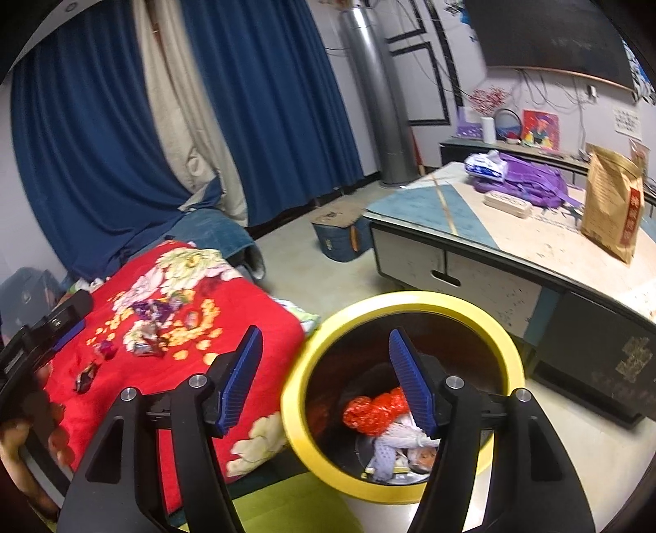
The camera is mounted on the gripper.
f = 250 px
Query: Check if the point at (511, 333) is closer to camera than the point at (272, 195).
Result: yes
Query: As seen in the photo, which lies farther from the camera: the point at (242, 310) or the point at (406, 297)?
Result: point at (406, 297)
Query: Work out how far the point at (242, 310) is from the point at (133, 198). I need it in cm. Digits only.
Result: 172.5
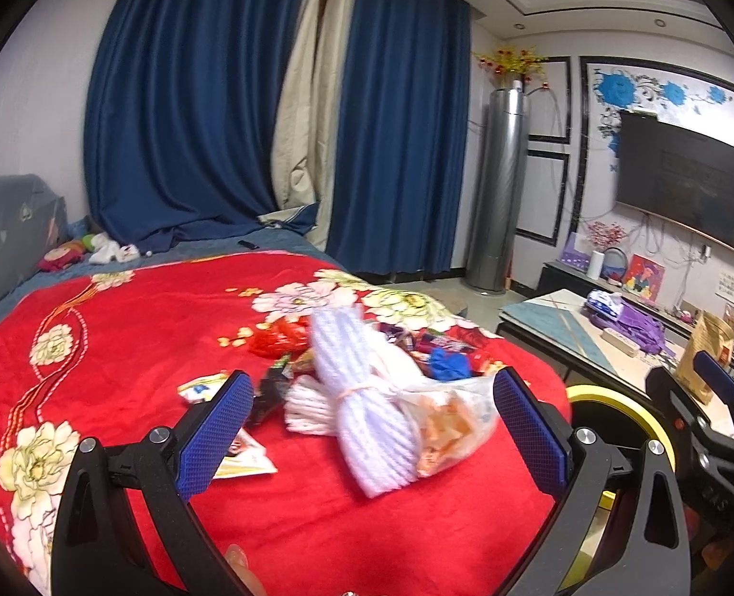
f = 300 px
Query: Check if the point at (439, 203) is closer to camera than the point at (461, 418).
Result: no
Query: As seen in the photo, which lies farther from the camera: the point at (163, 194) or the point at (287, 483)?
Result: point at (163, 194)
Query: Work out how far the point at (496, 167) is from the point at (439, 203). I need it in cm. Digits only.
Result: 60.8
